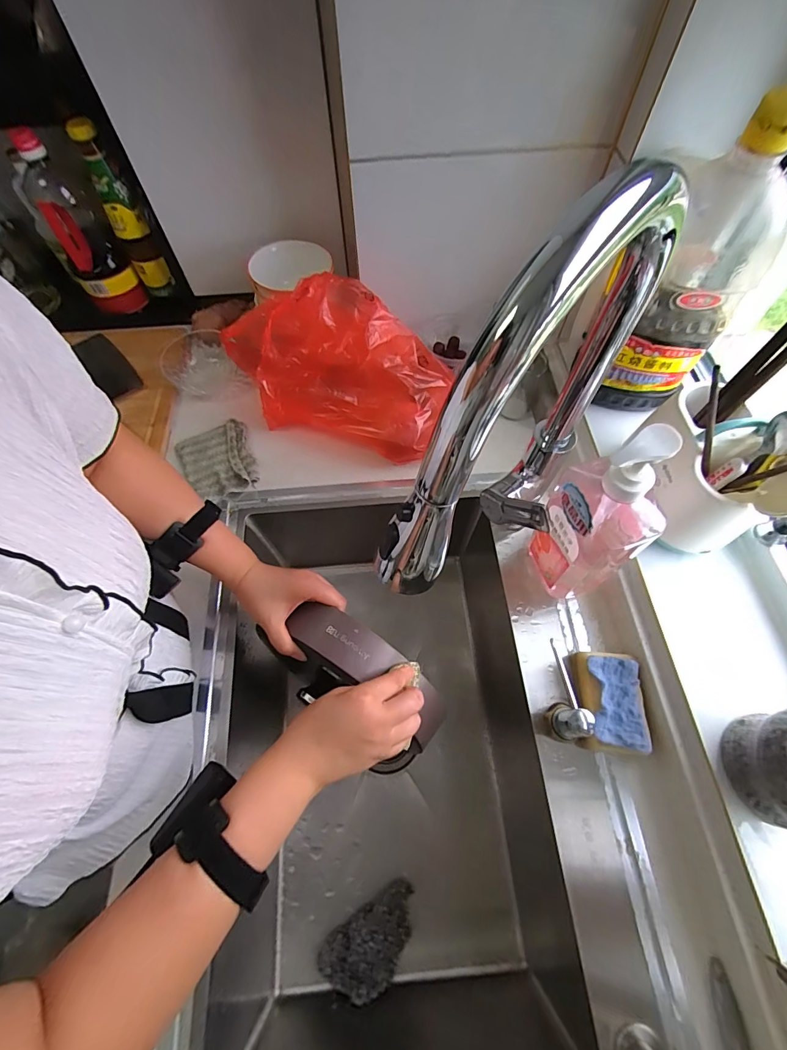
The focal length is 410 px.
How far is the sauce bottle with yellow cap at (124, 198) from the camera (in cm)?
64.4
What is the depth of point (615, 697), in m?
0.447
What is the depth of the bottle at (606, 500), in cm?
42.9
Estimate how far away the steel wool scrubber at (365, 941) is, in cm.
54.3
